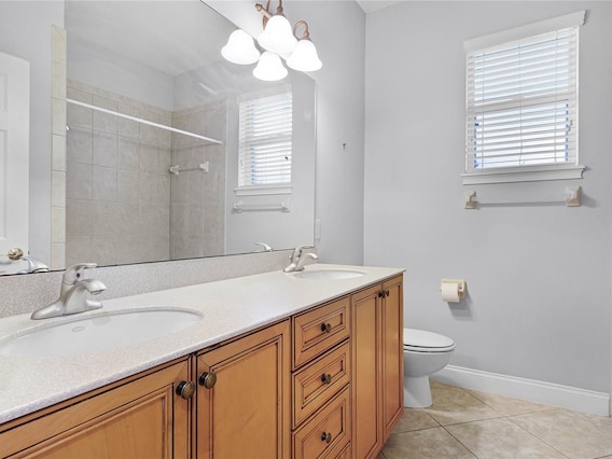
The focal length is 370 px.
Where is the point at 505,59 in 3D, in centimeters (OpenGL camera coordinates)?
(131, 111, -238)

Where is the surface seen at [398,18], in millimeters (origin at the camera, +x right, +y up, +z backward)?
(696, 1589, -2753)

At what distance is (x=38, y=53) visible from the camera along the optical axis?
978mm

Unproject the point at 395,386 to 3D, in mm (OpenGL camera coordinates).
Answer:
(448, -780, -1816)

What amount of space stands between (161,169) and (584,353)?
2.54m

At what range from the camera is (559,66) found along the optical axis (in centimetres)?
222

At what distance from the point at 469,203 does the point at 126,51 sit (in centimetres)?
212

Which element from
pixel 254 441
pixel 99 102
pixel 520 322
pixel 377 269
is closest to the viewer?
pixel 254 441

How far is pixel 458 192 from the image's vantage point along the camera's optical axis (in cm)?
251

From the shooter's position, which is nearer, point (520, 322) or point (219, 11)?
point (219, 11)

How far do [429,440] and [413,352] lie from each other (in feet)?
1.44

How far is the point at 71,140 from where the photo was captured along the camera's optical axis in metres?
1.06

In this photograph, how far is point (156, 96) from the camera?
4.28 ft

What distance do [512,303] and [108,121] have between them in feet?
8.00

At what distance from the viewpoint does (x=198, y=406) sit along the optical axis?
2.38ft

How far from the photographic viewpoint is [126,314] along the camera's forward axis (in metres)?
1.00

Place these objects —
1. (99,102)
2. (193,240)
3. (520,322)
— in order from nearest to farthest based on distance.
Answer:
1. (99,102)
2. (193,240)
3. (520,322)

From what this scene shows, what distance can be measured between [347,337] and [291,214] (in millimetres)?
882

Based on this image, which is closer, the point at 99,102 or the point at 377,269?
the point at 99,102

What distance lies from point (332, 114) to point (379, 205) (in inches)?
31.6

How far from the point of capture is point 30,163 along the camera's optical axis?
3.14 feet

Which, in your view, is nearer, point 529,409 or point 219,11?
point 219,11

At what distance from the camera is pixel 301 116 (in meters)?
2.08
